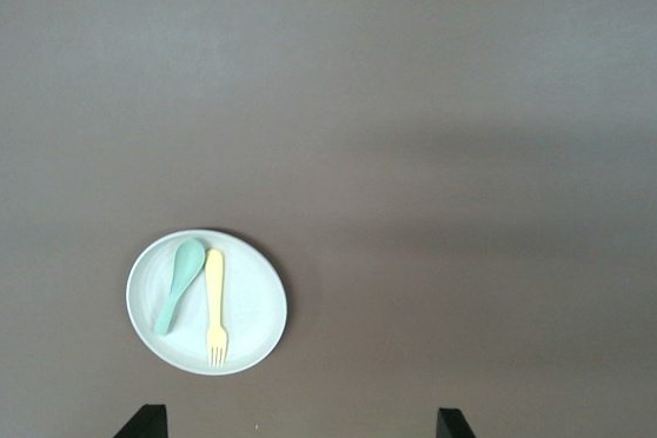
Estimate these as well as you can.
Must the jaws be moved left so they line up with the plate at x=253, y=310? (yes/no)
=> Yes
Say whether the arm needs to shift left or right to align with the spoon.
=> Left
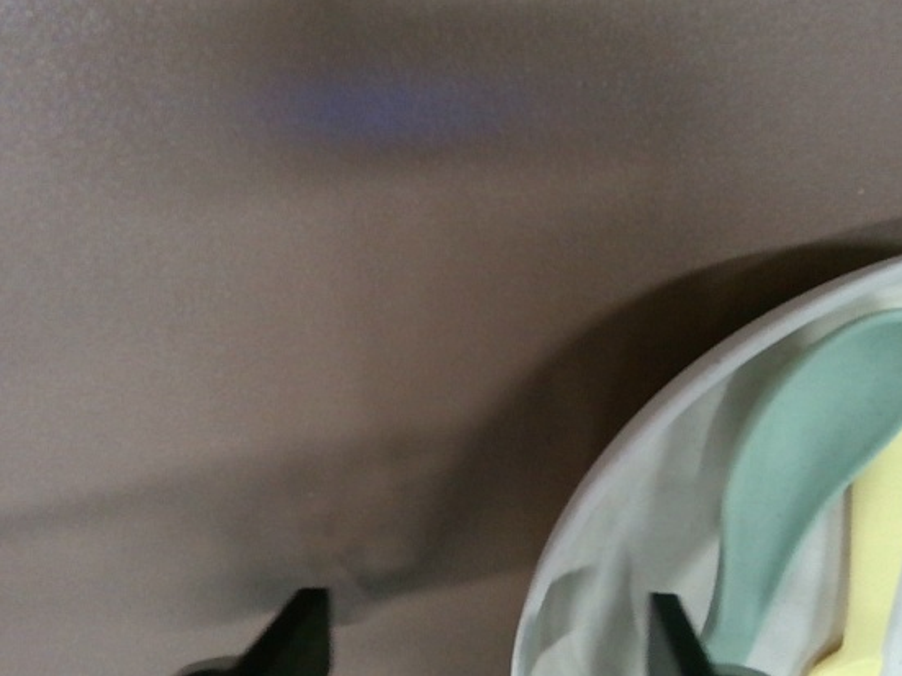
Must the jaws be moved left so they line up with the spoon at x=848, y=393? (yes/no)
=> No
